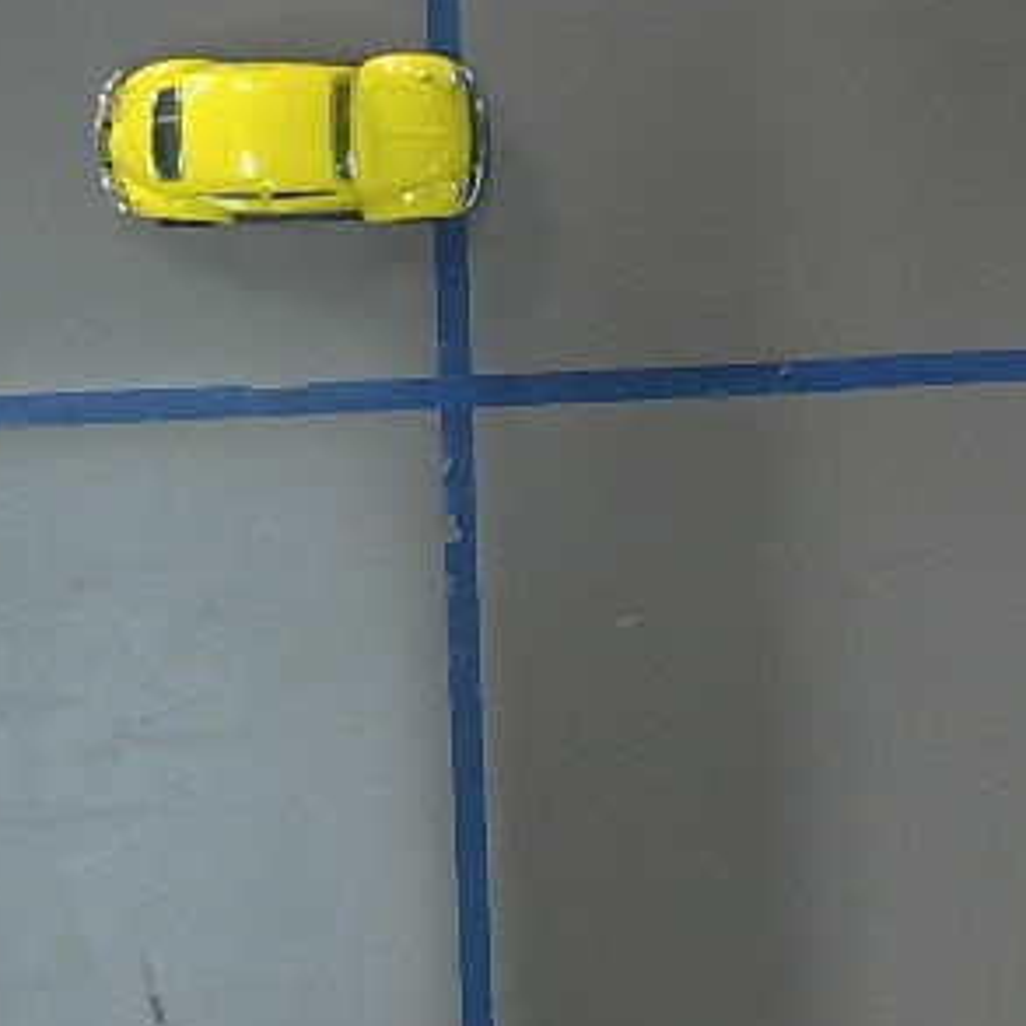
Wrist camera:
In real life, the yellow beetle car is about 11 cm long.
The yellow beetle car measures 4 cm across.
